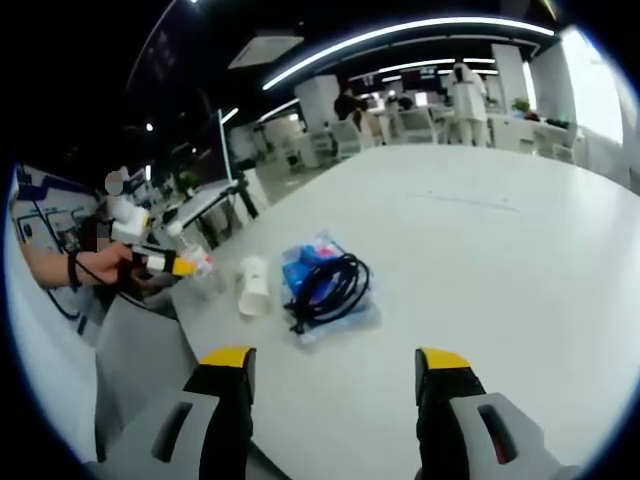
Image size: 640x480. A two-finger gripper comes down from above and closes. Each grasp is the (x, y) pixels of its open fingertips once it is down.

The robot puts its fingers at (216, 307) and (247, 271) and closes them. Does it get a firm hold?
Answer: No

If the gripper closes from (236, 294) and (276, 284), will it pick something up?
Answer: Yes

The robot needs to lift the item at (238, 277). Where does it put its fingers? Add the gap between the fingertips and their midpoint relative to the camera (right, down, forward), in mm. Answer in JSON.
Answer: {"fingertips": [[236, 291], [274, 279]], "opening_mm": 75, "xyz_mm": [-122, 62, 330]}

